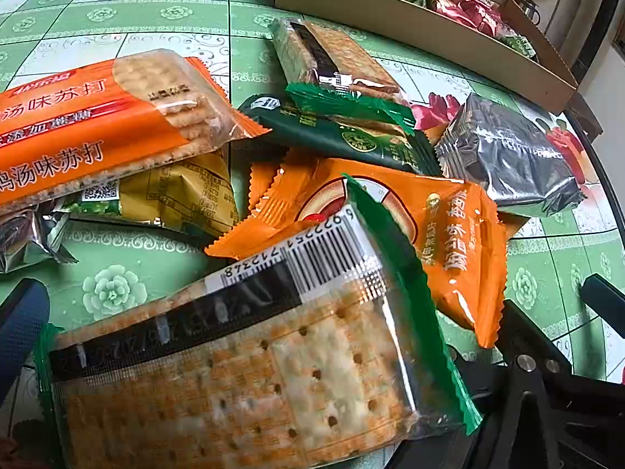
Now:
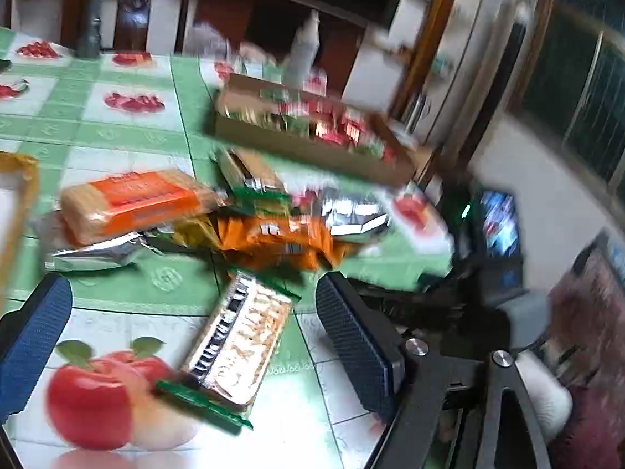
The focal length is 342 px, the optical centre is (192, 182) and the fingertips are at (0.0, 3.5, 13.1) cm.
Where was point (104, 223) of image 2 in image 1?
out of view
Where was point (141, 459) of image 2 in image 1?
out of view
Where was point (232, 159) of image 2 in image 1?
[295, 34]
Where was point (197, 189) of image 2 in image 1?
[175, 101]
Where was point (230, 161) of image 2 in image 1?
[292, 36]
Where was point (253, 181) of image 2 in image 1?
[336, 74]
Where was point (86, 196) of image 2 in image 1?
out of view
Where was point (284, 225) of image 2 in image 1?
[403, 183]
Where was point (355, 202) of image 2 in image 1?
[521, 131]
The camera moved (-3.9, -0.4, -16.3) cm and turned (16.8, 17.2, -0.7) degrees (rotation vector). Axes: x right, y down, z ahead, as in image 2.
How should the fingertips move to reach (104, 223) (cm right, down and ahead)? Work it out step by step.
Same point in image 1: out of view, so can't triangulate
Depth ~ 21.3 cm
Right of the camera ~ -5.6 cm
Down from the camera ~ 2.7 cm
From the fingertips = (right, down, depth) - fingertips = (-5.6, 2.7, 21.3) - (0.0, 3.5, 13.1) = (-5.6, -0.8, 8.2) cm
Between the fingers? no
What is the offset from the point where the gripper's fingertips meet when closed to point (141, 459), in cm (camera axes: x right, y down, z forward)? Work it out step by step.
Same point in image 1: out of view, so can't triangulate
Depth ~ 13.7 cm
Right of the camera ~ -2.7 cm
Down from the camera ~ 14.9 cm
From the fingertips = (right, down, depth) - fingertips = (-2.7, 14.9, 13.7) - (0.0, 3.5, 13.1) = (-2.7, 11.4, 0.6) cm
Between the fingers? no
